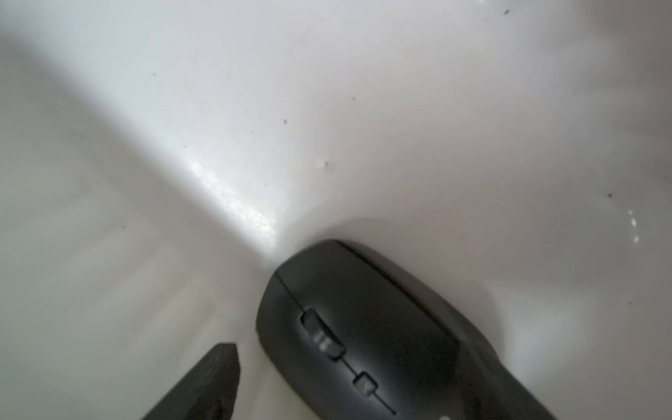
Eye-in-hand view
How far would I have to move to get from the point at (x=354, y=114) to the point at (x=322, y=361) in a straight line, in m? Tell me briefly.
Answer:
approx 0.079 m
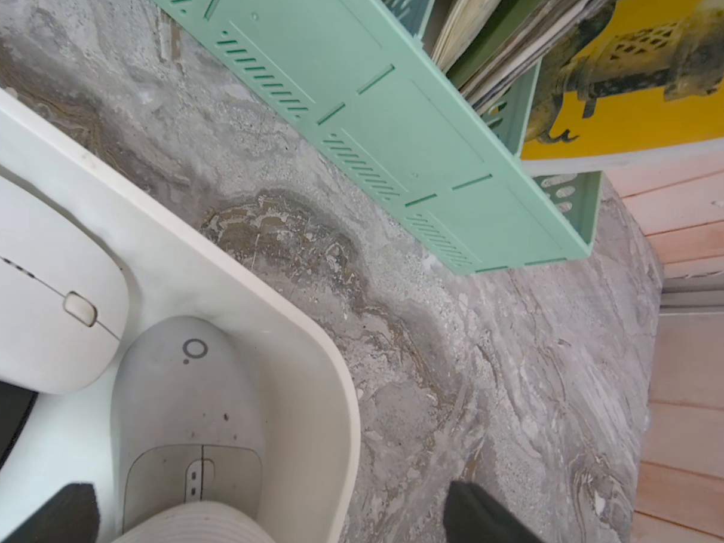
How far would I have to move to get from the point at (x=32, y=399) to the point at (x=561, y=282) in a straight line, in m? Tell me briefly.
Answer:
approx 0.446 m
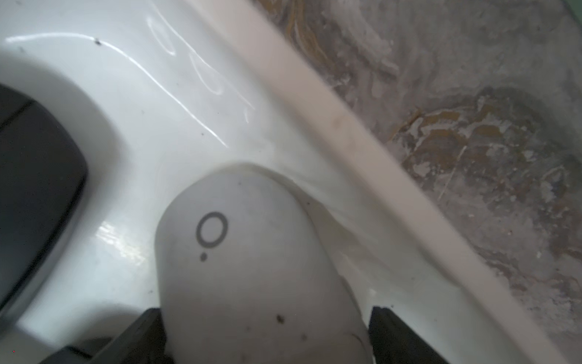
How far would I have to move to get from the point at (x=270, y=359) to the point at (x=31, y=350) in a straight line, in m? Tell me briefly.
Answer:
approx 0.102 m
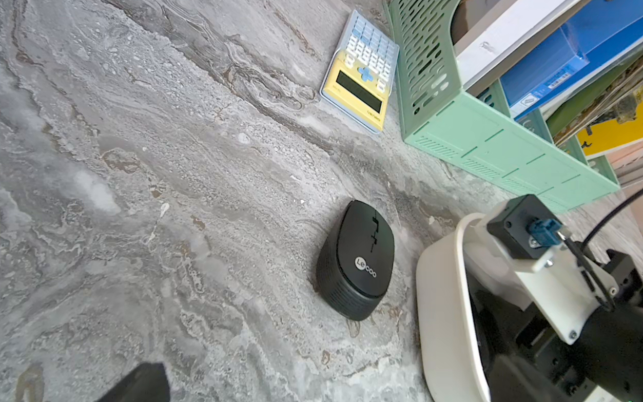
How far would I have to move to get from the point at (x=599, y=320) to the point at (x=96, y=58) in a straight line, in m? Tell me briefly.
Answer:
approx 0.378 m
